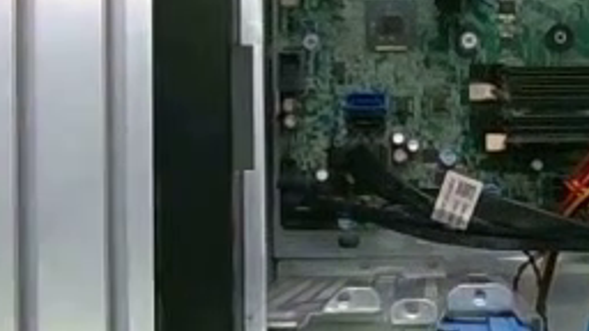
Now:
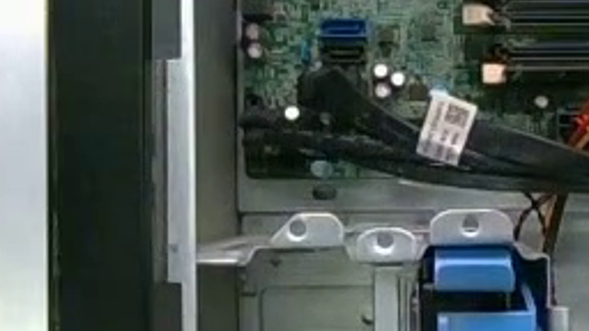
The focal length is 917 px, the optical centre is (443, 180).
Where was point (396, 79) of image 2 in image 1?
[412, 145]
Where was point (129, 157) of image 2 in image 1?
[217, 249]
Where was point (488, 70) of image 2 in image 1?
[491, 139]
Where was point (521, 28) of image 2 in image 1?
[519, 100]
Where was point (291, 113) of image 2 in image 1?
[321, 175]
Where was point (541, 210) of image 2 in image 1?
[537, 263]
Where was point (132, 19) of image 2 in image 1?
[218, 142]
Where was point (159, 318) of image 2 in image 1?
out of view
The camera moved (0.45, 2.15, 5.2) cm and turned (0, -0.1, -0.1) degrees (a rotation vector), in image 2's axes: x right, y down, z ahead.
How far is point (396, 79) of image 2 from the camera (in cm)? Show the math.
Match in image 1: (412, 145)
Lens distortion: small
Without the rotation = (412, 145) rotated by (0, 0.1, 0.1) degrees = (414, 145)
Shift in y = 145 − 79 = 66 px
Pixels from centre = 145 − 180 = -35 px
Depth = (focal length × move down − pixels from centre × move ahead) / shift = (917 × 2.15 − (-35) × 5.2) / 66 = (1971.55 − (-182)) / 66 = 2153.55 / 66 = 32.6 cm
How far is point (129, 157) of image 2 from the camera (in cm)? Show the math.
Match in image 1: (217, 249)
Lens distortion: small
Without the rotation = (217, 249) rotated by (0, 0.1, 0.1) degrees = (219, 249)
Shift in y = 249 − 157 = 92 px
Pixels from centre = 249 − 180 = 69 px
Depth = (focal length × move down − pixels from centre × move ahead) / shift = (917 × 2.15 − 69 × 5.2) / 92 = (1971.55 − 358.8) / 92 = 1612.75 / 92 = 17.5 cm
